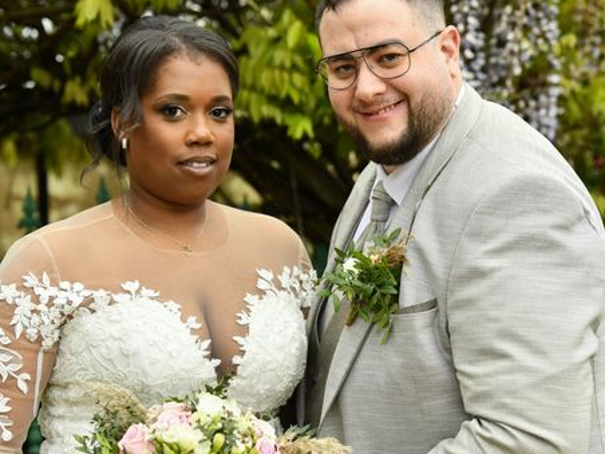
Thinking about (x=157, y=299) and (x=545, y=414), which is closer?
(x=545, y=414)

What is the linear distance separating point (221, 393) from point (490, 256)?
704 mm

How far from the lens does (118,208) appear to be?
116 inches

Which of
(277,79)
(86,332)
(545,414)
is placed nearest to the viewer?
(545,414)

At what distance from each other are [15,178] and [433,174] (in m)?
5.75

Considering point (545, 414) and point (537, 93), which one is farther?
point (537, 93)

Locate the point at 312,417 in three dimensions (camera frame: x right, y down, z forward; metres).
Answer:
(0.03, 0.50, 2.95)

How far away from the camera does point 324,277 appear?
2764mm

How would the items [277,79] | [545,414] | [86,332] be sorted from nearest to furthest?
[545,414] → [86,332] → [277,79]

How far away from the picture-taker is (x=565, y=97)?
217 inches

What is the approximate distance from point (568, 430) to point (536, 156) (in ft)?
1.97

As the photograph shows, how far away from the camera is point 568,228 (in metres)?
2.36

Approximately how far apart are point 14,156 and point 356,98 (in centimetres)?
477

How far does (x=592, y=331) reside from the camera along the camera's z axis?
7.85ft

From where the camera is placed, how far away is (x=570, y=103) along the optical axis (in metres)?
5.46

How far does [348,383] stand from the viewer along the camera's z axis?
103 inches

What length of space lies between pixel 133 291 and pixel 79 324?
0.15m

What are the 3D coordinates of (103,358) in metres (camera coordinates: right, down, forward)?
(-0.48, 0.32, 2.73)

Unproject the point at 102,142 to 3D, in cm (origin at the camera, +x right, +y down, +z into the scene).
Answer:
(-52, -22, 294)

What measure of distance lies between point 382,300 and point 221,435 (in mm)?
511

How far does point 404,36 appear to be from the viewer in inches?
101

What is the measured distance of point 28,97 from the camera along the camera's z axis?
20.3 ft
